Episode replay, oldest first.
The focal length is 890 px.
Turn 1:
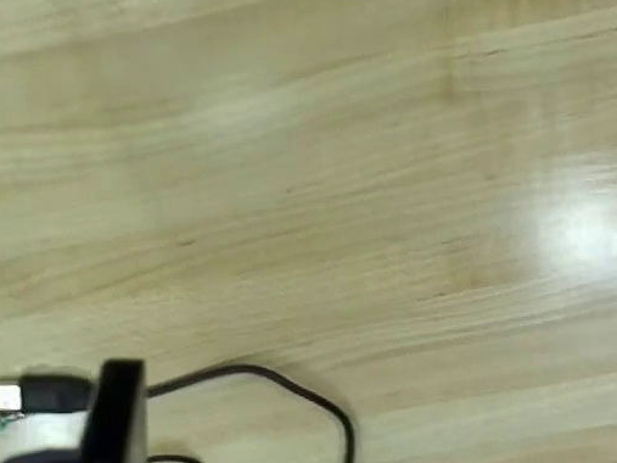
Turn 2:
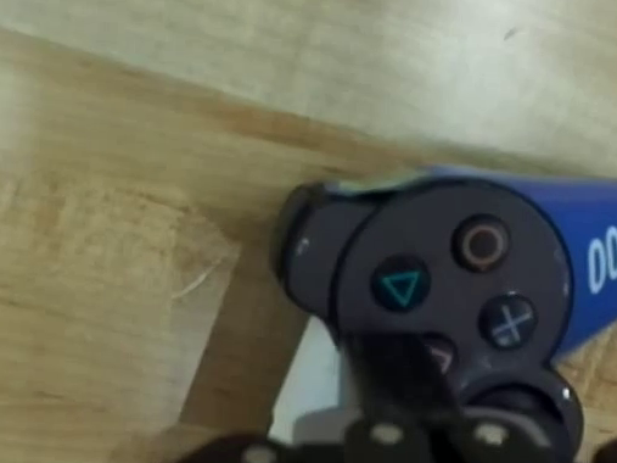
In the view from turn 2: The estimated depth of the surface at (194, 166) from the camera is 8 inches.
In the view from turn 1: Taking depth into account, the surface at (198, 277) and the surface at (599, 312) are 7 inches apart.
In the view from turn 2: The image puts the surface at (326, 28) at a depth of 8 inches.
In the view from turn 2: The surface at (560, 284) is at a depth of 7 inches.
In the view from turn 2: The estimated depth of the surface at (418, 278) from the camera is 7 inches.
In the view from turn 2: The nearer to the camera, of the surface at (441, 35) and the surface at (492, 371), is the surface at (492, 371).
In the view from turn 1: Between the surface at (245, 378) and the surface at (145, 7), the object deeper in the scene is the surface at (245, 378).
